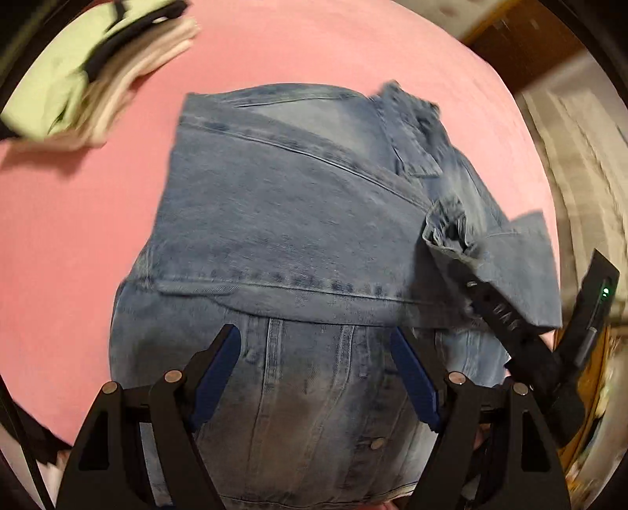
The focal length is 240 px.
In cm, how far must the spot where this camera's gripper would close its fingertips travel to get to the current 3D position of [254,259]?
10.0

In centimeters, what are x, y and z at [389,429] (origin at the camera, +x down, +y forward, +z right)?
(17.8, 21.0, 8.4)

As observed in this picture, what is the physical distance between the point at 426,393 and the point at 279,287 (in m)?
0.157

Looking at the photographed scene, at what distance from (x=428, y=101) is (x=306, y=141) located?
294mm

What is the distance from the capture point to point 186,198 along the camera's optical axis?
0.197m

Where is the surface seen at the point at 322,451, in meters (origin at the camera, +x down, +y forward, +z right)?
(0.184, 0.189, 0.009)

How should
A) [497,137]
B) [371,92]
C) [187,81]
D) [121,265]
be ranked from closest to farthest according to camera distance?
[121,265]
[187,81]
[371,92]
[497,137]

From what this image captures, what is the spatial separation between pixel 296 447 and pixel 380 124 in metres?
0.391

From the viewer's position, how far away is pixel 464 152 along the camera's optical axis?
329 mm

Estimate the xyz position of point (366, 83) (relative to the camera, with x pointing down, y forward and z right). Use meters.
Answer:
(-0.287, 0.294, 0.083)

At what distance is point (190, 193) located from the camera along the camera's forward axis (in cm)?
19.9

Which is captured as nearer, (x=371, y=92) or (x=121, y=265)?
(x=121, y=265)

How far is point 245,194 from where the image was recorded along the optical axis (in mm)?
213

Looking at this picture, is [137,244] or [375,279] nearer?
[137,244]

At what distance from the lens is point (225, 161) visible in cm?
21.3

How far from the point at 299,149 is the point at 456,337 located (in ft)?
0.945

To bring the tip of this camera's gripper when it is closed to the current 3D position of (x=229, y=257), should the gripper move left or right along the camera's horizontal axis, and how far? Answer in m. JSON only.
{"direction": "left", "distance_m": 0.072}

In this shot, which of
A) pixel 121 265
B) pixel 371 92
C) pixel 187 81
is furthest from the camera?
pixel 371 92

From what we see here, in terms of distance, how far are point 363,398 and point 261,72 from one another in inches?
16.31

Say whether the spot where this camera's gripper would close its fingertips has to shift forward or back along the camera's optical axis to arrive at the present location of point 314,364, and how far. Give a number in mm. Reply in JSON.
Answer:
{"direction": "forward", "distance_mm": 73}

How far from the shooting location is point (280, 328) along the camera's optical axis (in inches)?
7.95

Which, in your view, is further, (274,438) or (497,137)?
(497,137)

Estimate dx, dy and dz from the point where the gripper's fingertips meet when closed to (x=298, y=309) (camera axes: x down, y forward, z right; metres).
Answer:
(0.003, 0.078, -0.013)

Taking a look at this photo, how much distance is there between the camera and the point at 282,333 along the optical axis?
201 millimetres

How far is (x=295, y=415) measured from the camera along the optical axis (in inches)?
7.49

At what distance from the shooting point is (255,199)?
215mm

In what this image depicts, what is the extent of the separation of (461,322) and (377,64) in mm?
454
